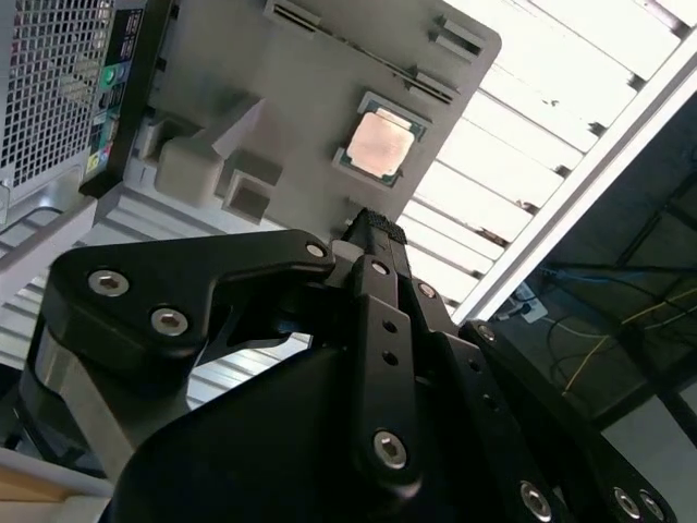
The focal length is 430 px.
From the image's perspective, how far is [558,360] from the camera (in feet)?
5.049

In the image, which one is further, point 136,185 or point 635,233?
point 635,233

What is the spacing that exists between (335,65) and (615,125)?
0.731ft

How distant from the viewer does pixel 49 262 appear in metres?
0.293

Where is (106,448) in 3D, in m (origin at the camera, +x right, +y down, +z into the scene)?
(-0.038, 0.030, 0.067)

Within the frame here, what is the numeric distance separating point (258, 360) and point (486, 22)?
1.270 feet

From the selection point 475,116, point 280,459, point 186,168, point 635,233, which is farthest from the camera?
point 635,233

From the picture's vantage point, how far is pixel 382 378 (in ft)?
0.256

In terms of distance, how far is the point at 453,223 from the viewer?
1.271 feet

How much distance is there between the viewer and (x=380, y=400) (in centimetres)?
7.3

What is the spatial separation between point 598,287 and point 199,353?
148.4 centimetres

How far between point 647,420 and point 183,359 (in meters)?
1.946

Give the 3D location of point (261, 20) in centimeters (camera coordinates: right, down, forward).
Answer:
(-6.0, -16.8, 30.3)

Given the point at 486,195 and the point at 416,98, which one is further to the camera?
the point at 486,195

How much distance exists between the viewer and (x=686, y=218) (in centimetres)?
121.2

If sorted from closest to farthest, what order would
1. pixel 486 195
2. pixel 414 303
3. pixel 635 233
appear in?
pixel 414 303 → pixel 486 195 → pixel 635 233

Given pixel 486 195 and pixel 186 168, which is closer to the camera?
pixel 186 168

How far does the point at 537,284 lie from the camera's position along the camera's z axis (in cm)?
134.1

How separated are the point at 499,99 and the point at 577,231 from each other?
1097 millimetres

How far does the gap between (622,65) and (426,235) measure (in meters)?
0.196

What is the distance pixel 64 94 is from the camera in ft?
0.814

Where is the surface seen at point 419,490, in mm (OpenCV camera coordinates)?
(11, 36, 67)

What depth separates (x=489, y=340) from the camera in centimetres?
11.8
